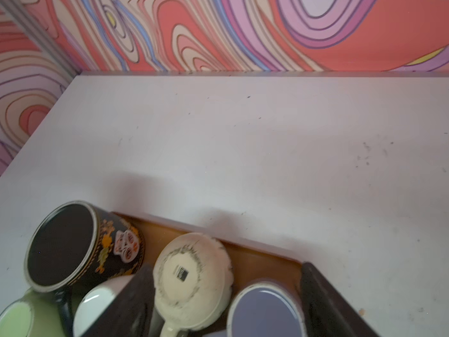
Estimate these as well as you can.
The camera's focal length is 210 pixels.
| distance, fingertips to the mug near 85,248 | 10.0 inches. |
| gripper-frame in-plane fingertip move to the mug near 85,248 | Left: 6.9 inches; down: 5.2 inches. |
